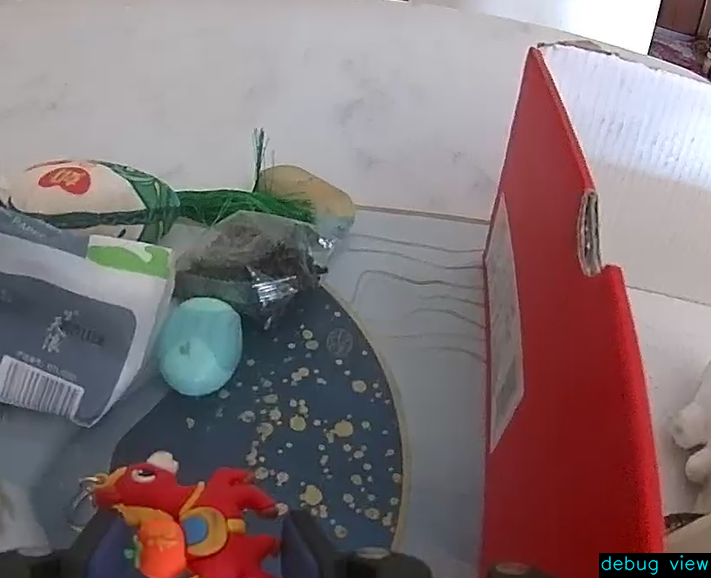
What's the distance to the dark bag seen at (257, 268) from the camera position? Roughly 25.3 centimeters
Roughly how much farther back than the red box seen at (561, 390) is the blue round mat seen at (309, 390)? Roughly 8.2 centimeters
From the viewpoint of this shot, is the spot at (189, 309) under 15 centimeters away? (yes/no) No
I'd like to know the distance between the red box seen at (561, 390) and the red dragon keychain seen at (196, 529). Roughly 9.6 centimeters
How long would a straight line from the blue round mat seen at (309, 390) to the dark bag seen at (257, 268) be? Roughly 5.2 centimeters
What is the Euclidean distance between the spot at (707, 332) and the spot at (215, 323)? Roughly 23.1 centimeters
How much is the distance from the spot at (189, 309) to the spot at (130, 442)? Roughly 5.3 centimeters
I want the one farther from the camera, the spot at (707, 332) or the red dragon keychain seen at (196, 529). The spot at (707, 332)
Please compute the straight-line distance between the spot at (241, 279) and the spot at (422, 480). Roughly 10.1 centimeters
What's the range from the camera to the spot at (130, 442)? Roughly 21.7 centimeters
